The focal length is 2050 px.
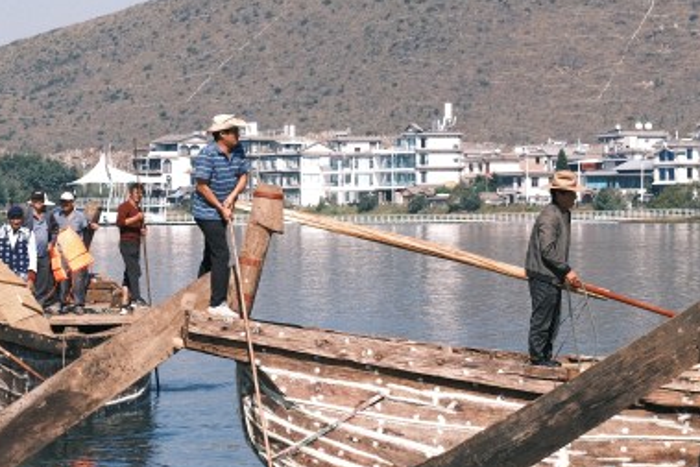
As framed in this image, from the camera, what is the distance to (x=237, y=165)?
17.4m

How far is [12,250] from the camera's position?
2659cm

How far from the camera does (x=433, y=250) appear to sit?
16.2 meters

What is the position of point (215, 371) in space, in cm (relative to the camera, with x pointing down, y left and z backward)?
(244, 238, -3619)

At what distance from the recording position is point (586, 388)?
47.6 ft

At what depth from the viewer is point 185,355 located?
4047 centimetres

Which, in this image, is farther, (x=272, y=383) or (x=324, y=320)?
(x=324, y=320)

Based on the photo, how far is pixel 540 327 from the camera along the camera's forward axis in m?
17.2

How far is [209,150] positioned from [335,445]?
9.00 feet

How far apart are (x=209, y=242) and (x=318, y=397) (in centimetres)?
154

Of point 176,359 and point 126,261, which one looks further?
point 176,359

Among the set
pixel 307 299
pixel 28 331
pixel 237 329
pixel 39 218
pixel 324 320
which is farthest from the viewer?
pixel 307 299

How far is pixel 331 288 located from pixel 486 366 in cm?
4991

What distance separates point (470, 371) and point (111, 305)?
12.2 metres

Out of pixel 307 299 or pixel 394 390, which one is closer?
pixel 394 390

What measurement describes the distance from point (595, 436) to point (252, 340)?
9.36 ft

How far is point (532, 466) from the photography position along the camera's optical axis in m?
15.4

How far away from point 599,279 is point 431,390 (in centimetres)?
5291

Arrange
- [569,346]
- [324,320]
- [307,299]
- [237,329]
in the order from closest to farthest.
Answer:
[237,329] → [569,346] → [324,320] → [307,299]

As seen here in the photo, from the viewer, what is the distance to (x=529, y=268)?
56.1ft

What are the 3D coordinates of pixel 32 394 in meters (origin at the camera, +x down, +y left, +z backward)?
(1.27, 2.52, -16.29)

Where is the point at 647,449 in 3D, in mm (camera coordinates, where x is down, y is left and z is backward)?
(1719, -2366, -16218)

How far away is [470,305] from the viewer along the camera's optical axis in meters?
56.0
